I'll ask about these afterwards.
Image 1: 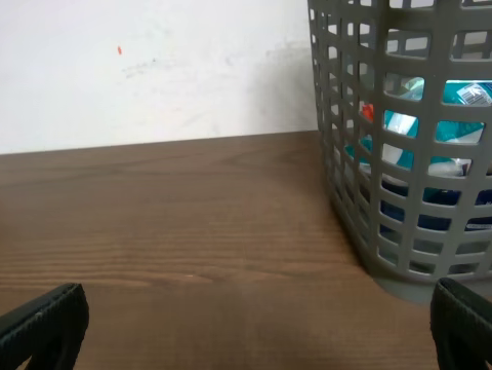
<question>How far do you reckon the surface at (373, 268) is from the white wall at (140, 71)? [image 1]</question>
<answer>488 millimeters</answer>
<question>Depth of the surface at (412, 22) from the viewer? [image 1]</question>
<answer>165 millimeters</answer>
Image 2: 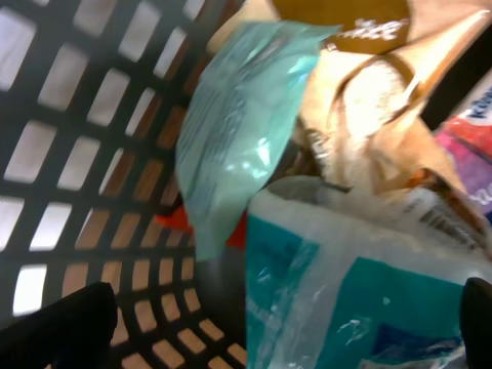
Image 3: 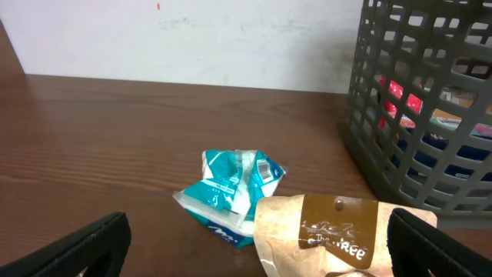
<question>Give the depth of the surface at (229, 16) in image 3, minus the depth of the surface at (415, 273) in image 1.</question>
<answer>270 millimeters</answer>
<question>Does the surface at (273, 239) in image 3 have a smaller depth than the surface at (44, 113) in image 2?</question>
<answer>no</answer>
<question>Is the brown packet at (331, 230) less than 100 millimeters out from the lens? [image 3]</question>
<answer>no</answer>
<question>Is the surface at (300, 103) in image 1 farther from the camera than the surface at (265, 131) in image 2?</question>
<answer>yes</answer>
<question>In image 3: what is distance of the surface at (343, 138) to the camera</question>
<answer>444 millimeters</answer>
